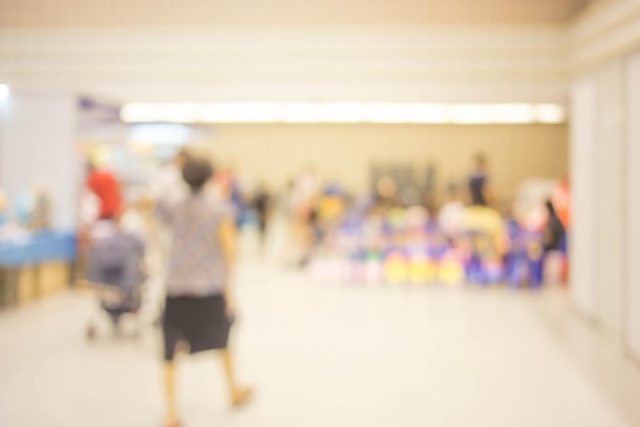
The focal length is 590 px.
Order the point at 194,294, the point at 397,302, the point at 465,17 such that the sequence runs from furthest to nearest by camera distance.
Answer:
the point at 397,302
the point at 465,17
the point at 194,294

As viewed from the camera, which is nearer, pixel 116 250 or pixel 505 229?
pixel 116 250

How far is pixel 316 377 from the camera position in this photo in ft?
14.2

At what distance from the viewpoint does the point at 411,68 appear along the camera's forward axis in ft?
17.7

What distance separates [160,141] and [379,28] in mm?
9590

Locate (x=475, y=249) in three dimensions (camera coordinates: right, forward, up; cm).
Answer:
(210, 788, -48)

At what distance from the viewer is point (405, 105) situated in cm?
1296

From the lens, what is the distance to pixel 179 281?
338 centimetres

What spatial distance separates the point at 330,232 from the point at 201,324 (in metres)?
5.92

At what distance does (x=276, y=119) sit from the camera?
51.4ft

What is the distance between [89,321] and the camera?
5.68 metres

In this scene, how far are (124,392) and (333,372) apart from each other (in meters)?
1.51

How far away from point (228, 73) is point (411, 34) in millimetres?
1673

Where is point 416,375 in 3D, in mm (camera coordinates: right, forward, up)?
(720, 4359, -1203)

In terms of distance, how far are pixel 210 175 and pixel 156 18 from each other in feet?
5.07

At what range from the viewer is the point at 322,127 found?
1578 centimetres

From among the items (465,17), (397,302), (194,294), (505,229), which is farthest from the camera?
(505,229)

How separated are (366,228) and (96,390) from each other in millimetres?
4977

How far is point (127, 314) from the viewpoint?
5.86 metres

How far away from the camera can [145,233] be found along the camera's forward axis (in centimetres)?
603

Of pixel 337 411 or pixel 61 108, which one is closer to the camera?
pixel 337 411

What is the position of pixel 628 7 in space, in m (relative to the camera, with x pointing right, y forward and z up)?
(2.34, 4.44, 1.56)

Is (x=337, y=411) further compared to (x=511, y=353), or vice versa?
(x=511, y=353)
